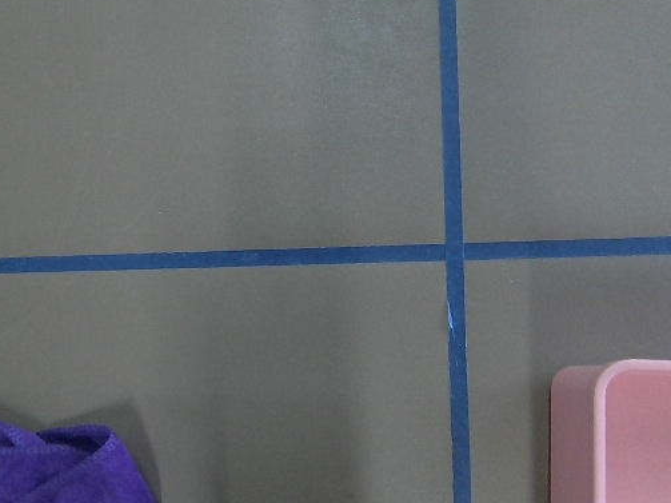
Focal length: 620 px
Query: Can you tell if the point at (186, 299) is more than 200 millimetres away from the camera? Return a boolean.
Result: true
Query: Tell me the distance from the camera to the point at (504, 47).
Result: 374 millimetres
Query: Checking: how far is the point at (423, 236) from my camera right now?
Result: 365 millimetres
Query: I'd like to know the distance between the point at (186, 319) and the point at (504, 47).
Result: 250 millimetres
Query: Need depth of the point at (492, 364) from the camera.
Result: 354 millimetres
